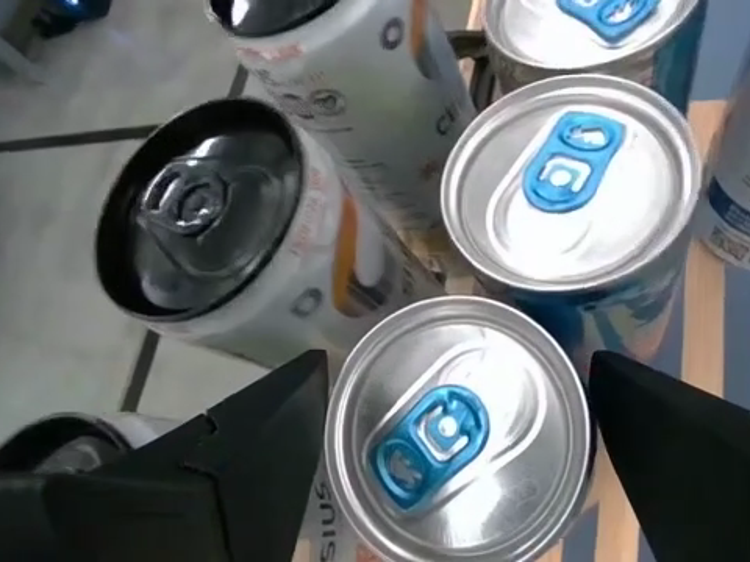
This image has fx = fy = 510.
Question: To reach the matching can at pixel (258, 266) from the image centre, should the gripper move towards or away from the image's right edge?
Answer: away from

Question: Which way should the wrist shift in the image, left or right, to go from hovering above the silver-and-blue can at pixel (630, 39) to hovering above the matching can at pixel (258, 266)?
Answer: left

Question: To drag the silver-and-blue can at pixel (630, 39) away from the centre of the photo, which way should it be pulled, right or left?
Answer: right

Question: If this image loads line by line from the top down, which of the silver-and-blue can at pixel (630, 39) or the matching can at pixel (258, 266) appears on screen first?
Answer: the silver-and-blue can

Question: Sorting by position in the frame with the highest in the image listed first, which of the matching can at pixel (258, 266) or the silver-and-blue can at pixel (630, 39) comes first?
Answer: the silver-and-blue can

